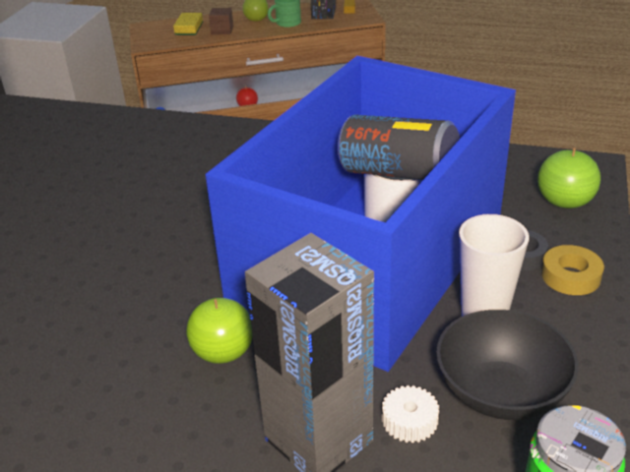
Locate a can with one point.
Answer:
(395,145)

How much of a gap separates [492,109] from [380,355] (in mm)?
289

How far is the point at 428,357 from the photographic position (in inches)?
31.24

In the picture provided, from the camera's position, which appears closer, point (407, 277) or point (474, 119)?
point (407, 277)

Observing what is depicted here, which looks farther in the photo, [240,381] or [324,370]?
[240,381]

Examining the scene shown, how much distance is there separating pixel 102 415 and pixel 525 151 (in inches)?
26.10

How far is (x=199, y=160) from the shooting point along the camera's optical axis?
3.643 ft

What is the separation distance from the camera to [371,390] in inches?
26.45

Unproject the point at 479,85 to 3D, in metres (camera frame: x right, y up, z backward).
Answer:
(0.185, 0.169, -0.890)

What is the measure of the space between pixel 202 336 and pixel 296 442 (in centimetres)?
15.3

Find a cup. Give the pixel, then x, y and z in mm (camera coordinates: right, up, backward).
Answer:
[490, 269], at (167, -32, -755)

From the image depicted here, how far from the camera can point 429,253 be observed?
0.783 meters

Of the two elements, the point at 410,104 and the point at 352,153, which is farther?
the point at 410,104

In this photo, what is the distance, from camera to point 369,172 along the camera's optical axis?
887mm

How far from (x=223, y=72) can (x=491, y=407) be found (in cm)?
192.0

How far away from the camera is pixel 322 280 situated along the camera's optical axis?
586 millimetres

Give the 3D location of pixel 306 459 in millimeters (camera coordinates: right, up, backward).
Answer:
(-7, -189, -670)

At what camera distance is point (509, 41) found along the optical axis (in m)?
3.607

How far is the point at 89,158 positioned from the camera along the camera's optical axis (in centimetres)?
112.7
